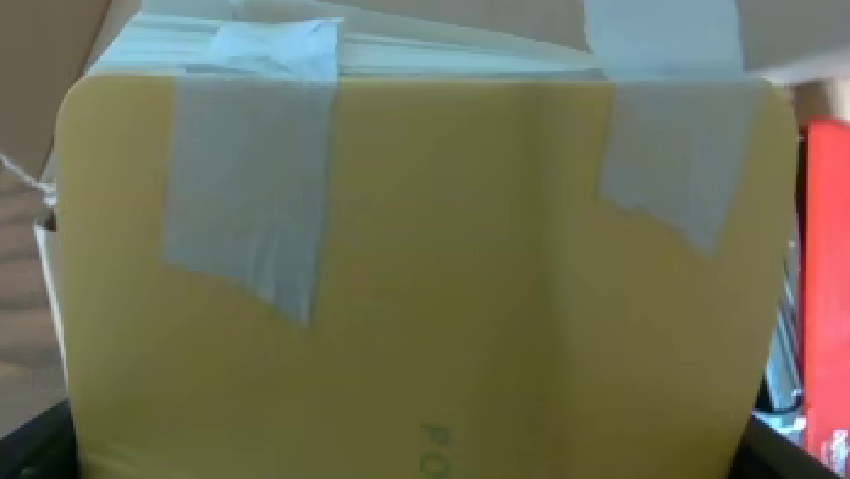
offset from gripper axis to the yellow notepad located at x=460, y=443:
0.008 meters right / 0.016 meters up
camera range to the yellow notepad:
0.075 meters
